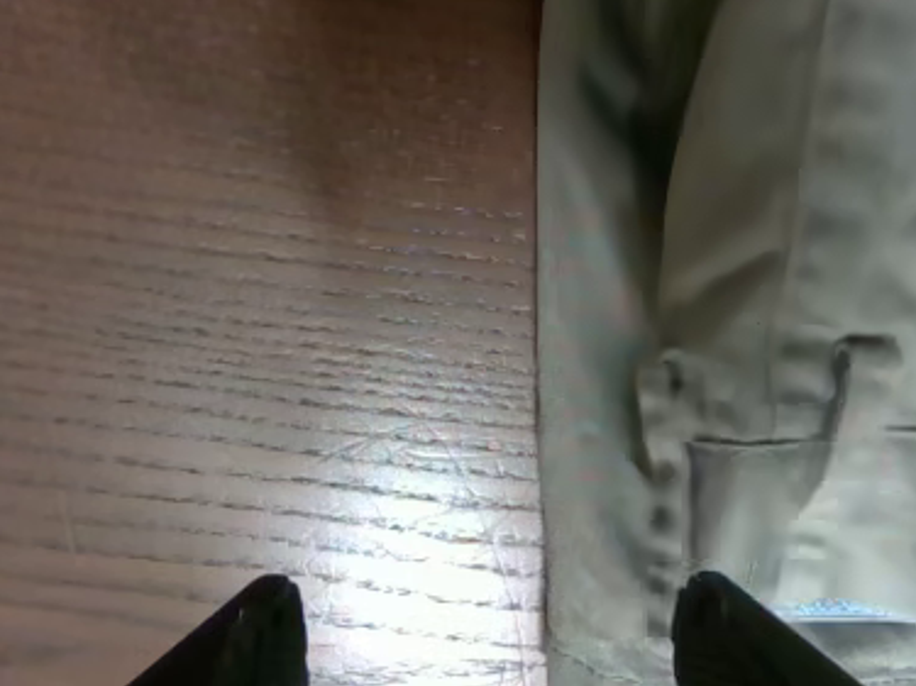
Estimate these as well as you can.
Prompt: how far to strafe and how far to raise or lower to aim at the fabric at <907, 98>
1) 7.6 centimeters right, 4.8 centimeters down
2) 7.6 centimeters left, 4.8 centimeters down
3) 7.6 centimeters right, 4.8 centimeters up
4) 7.6 centimeters left, 4.8 centimeters up
Response: 3) 7.6 centimeters right, 4.8 centimeters up

Prompt: Would the hand remain short of the fabric at <907, 98> following a 5.1 centimeters forward move along its axis?
1) No
2) Yes
Response: 2) Yes

